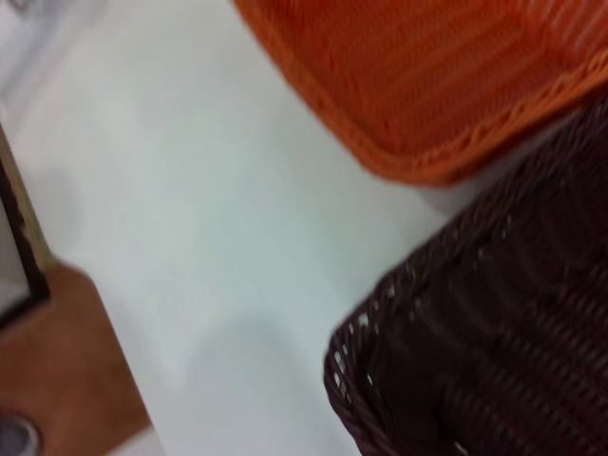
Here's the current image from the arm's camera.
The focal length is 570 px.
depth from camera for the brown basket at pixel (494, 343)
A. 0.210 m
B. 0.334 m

B.

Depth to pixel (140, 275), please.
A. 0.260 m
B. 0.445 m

B.

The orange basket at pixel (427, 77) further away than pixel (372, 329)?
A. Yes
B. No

A.

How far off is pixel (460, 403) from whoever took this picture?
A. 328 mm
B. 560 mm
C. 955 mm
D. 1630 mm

A.

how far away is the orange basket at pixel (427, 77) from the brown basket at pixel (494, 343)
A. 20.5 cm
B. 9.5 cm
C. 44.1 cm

A.

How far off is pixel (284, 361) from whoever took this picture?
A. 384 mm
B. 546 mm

A.

